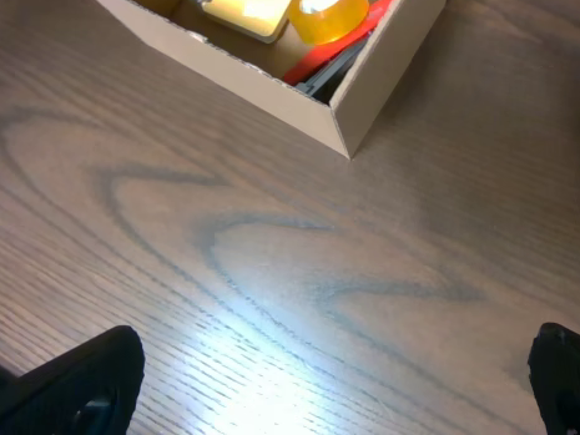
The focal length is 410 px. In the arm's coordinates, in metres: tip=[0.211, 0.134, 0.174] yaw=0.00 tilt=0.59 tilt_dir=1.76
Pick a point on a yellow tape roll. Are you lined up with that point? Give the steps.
Yellow tape roll: pixel (329, 6)
Spot straight below the gripper: (367, 300)
Offset right in the picture ≈ -0.019 m
Offset up in the picture ≈ 0.186 m
Picture right, in the arm's axes = (cos(yaw), sin(yaw)) = (cos(0.00), sin(0.00)) = (1.000, 0.000)
Picture up, in the arm's axes = (-sin(yaw), cos(yaw)) = (0.000, 1.000)
Move = offset right × picture right + offset up × picture up = -0.019 × (1.000, 0.000) + 0.186 × (0.000, 1.000) = (-0.019, 0.186) m
New position = tip + move = (0.211, 0.134) + (-0.019, 0.186) = (0.192, 0.320) m
Length of the move = √((-0.019)² + 0.186²) = 0.187 m
Lined up (within 0.02 m)? 0.187 ≥ 0.02, so no
